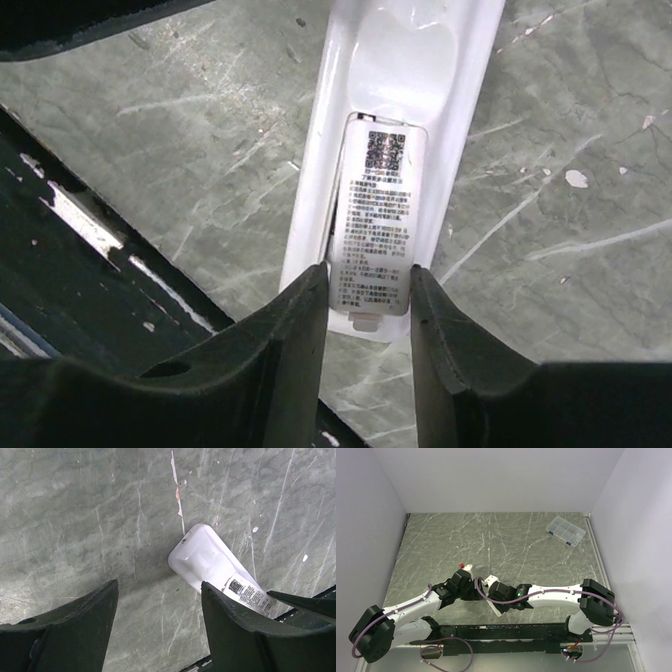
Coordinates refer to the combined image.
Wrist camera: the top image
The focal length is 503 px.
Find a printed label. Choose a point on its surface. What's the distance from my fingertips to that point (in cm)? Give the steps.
Where the fingertips would meet: at (367, 275), depth ≈ 14.9 cm
Printed label: at (379, 216), depth ≈ 14.8 cm
Ahead = object depth - fingertip depth = 14.8 - 14.9 = -0.1 cm
Right of the fingertips ≈ 0.4 cm
Down from the fingertips ≈ -1.8 cm
Distance = √(ahead² + right² + down²) = √((-0.1)² + 0.4² + (-1.8)²) = 1.8 cm
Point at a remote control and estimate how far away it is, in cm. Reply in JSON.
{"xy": [409, 65], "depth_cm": 14.5}
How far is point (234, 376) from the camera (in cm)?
6.7
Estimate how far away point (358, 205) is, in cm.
14.7
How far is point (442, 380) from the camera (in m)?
0.067
